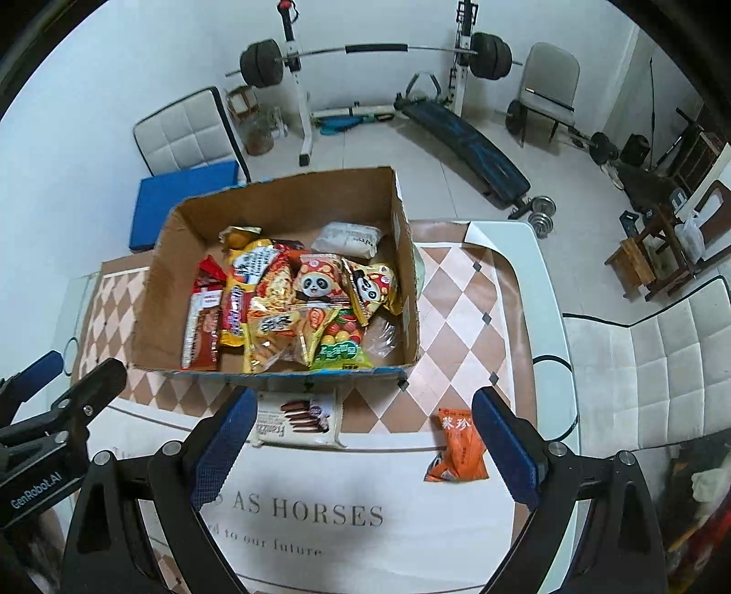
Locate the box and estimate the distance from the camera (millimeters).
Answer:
(156, 284), 329 millimeters

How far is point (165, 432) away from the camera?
0.34 metres

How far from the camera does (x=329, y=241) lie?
1.240ft

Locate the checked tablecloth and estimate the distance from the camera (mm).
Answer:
[461, 320], 385 mm

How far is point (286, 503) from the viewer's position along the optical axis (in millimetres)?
303

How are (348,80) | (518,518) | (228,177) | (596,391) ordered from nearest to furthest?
(518,518)
(596,391)
(228,177)
(348,80)

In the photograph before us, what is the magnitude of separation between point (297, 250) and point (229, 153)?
2.726ft

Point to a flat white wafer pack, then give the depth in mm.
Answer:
(296,418), 324 mm

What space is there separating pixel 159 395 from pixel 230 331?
0.652 ft

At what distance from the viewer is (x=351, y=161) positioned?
169.6cm

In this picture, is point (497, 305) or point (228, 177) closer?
point (497, 305)

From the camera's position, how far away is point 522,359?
35.5cm

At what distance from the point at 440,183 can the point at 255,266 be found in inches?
58.55

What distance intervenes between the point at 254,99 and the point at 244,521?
214.9cm

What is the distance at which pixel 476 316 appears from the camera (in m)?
0.39

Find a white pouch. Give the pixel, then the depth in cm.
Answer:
(350, 238), 37.9 cm

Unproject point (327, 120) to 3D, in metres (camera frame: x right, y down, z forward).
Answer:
(-0.281, -1.456, 1.807)

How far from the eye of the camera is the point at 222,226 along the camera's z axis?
42.3 cm

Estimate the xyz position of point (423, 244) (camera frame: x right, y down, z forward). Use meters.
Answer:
(0.095, -0.104, 0.437)

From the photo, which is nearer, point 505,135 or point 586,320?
point 586,320

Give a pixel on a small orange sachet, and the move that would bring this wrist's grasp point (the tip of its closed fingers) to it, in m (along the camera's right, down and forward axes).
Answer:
(459,445), offset (0.109, 0.121, 0.158)

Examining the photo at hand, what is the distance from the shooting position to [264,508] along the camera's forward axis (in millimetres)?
300
